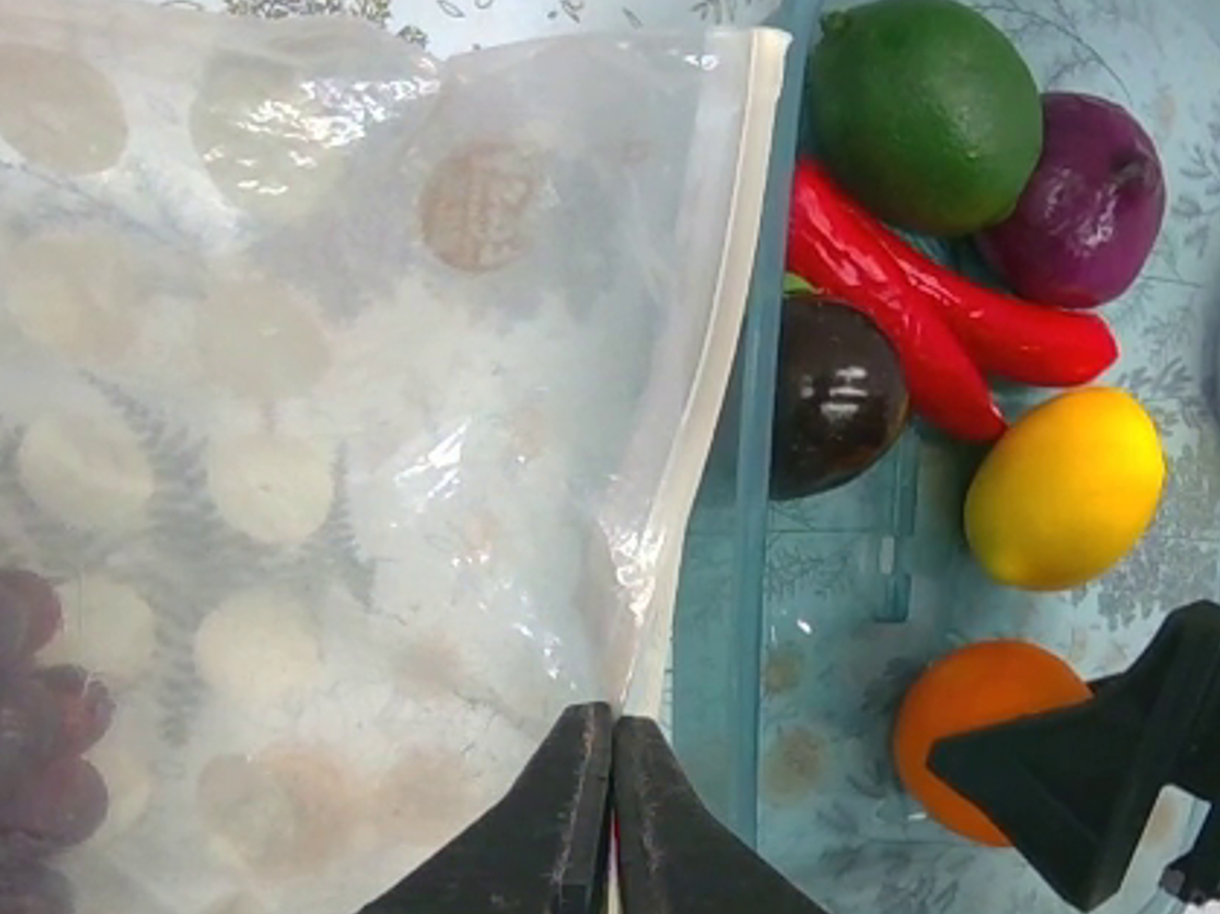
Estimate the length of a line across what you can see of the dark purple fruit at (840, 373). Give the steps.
Actual size ~ 5.4 cm
Edge pixels: (840, 304), (840, 484)
Apparent size = 484 - 304 = 180 px
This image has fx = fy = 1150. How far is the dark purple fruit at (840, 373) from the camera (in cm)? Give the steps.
Distance = focal length * actual size / apparent size = 1150 * 5.4 / 180 = 34.5 cm
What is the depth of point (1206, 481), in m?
0.56
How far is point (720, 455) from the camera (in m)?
0.31
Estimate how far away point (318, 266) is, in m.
0.30
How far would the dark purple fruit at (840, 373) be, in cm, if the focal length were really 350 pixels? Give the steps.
Distance = focal length * actual size / apparent size = 350 * 5.4 / 180 = 10.5 cm
